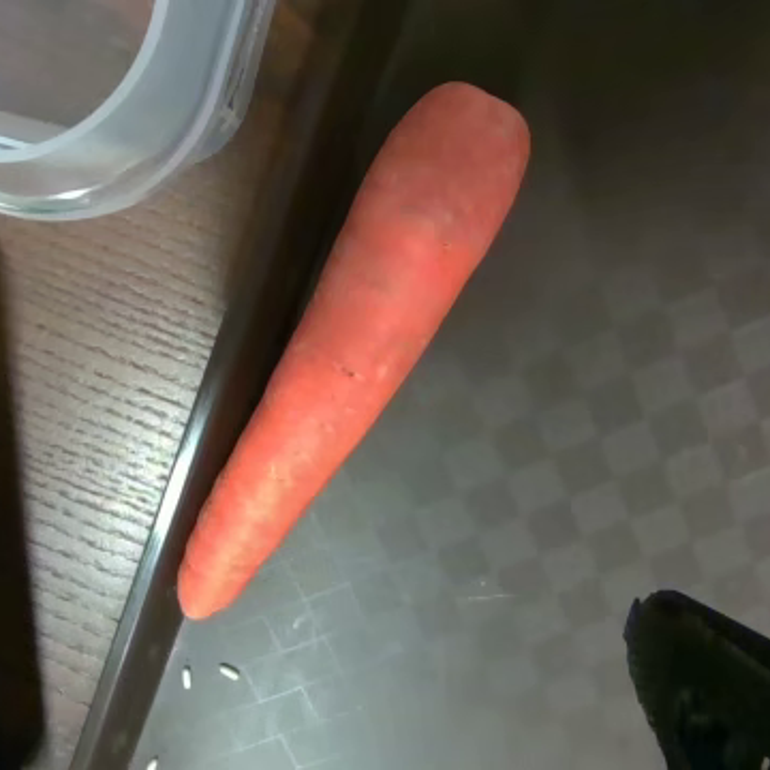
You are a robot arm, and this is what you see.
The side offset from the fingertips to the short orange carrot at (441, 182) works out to 28 millimeters to the right.
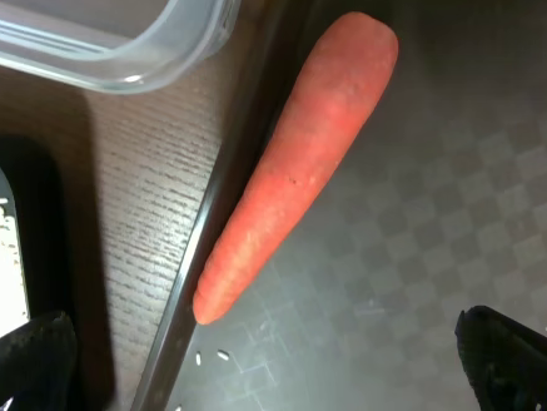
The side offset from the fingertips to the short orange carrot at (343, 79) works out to 26 millimeters to the right.
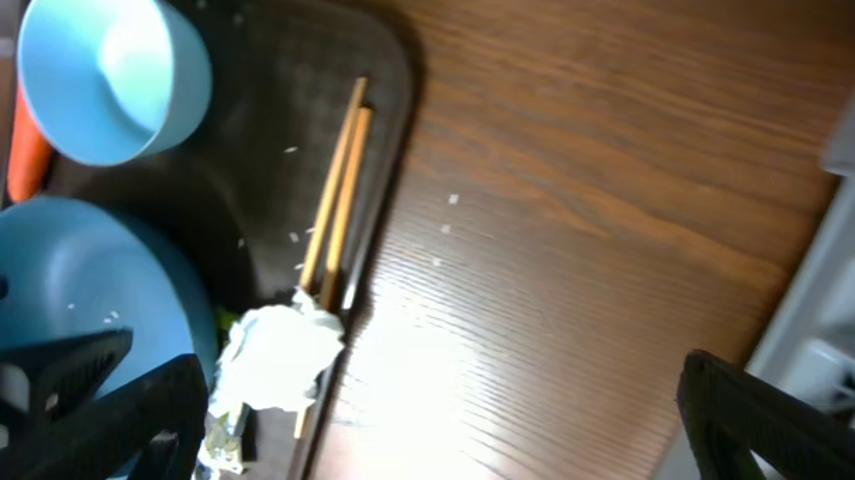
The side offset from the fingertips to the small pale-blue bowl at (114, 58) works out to 240 millimeters to the left.
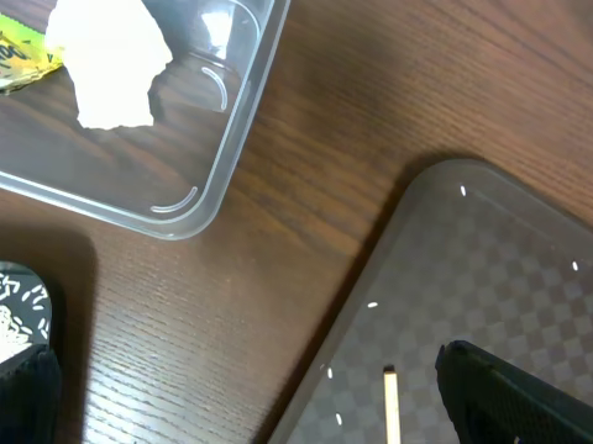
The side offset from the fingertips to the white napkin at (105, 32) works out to 80 millimeters to the left.
